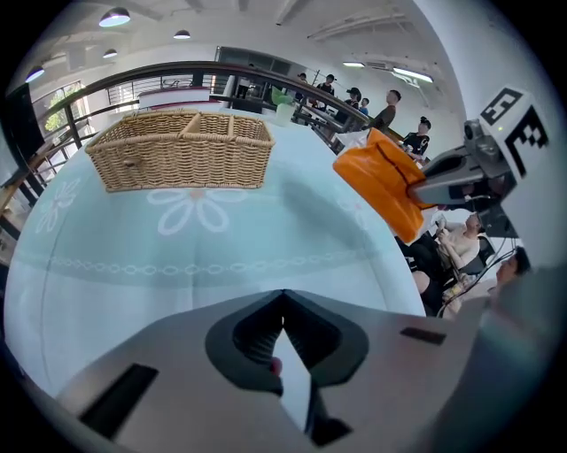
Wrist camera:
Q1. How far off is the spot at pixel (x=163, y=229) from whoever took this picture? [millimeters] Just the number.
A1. 141

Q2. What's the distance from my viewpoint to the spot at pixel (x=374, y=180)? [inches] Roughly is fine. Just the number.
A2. 6

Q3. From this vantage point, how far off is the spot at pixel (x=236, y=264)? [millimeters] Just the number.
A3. 154

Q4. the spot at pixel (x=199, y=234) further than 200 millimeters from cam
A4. no

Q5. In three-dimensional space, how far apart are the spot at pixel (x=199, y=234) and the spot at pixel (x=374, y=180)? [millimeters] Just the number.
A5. 230

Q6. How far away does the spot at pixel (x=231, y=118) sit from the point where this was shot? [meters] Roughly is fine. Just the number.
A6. 0.20

